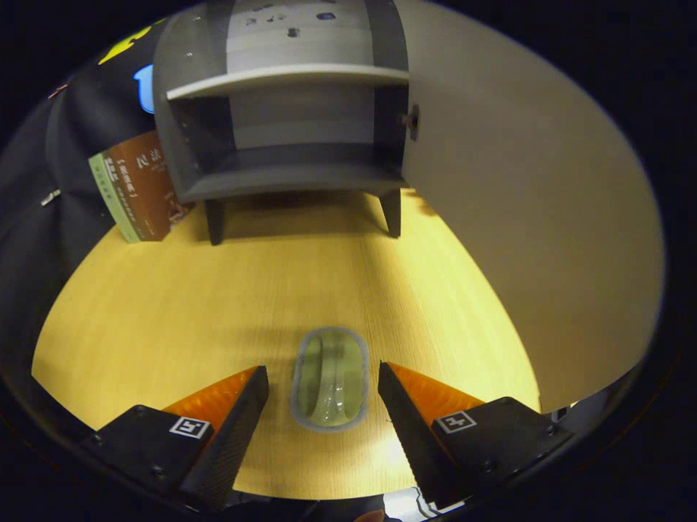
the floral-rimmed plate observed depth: not found
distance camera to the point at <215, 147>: 0.403 m
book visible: yes
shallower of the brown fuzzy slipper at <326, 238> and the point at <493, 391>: not in this picture
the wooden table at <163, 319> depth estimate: 0.275 m
